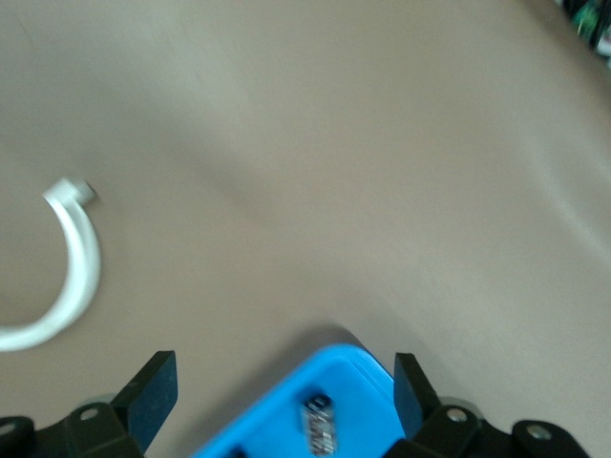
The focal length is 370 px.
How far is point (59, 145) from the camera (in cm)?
32.3
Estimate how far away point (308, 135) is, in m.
0.329
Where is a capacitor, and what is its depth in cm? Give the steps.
Position in the image: (320, 424)
Edges: (303, 426), (334, 423)
Span in pixels = √((334 − 303)² + (426 − 423)²) = 31 px
Physical span ≈ 2.8 cm
Distance = focal length × physical span / span in pixels = 370 × 2.8 / 31 = 33.4 cm
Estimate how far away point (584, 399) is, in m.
0.372
